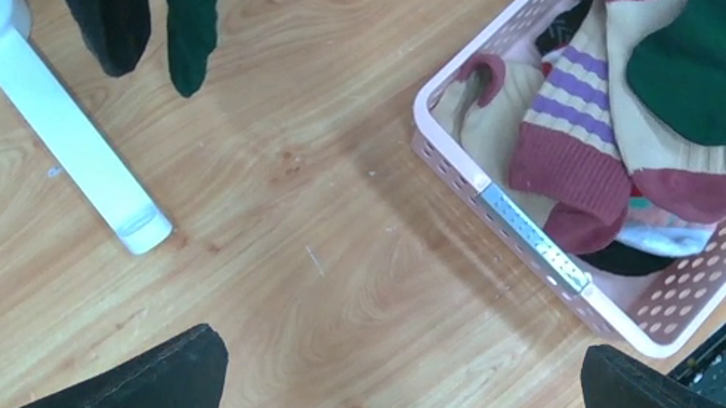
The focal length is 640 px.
The rack at <65, 129>, left of the hand or right of it?

Left.

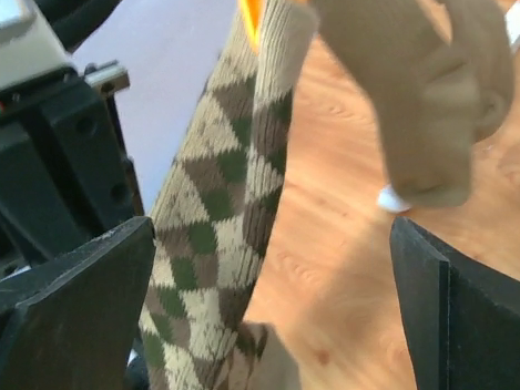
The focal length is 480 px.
The argyle sock at <212, 227>, left of the hand or right of it?

Left.

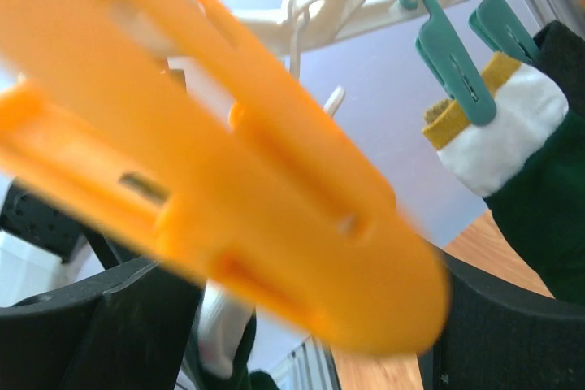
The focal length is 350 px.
The teal clip at <453, 65>, left of the hand or right of it?

Right.

